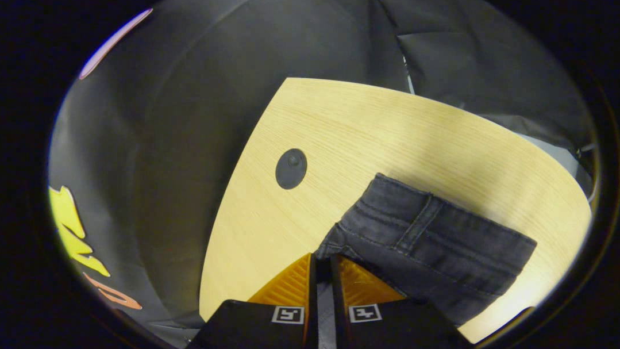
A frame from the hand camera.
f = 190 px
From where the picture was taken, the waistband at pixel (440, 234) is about 0.10m away.
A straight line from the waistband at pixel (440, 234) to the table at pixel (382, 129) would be 0.12m long.
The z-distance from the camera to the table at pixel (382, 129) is 0.17m.
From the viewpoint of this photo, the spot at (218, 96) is 0.27m away.
